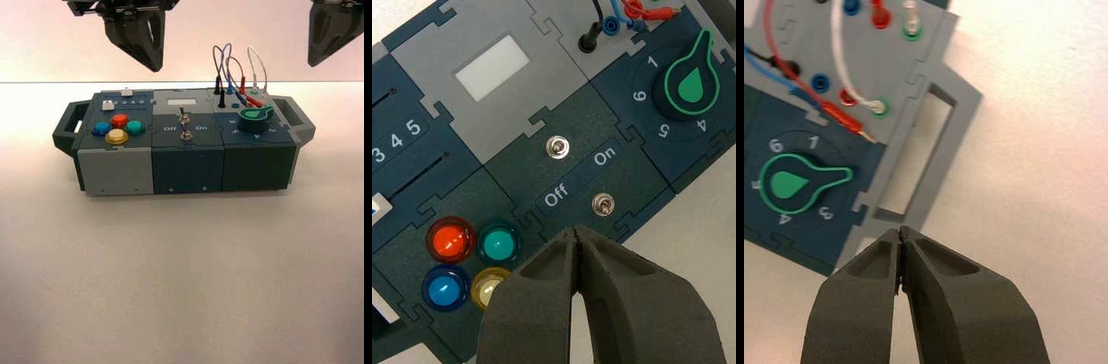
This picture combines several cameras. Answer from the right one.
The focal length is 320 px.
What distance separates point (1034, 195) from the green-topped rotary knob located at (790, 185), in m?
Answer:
0.222 metres
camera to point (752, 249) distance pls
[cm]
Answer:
31.0 centimetres
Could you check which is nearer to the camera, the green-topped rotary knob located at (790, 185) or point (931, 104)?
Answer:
the green-topped rotary knob located at (790, 185)
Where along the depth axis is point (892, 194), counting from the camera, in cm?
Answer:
31.2 centimetres
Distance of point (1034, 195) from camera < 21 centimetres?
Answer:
no
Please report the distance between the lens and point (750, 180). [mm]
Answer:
220 millimetres
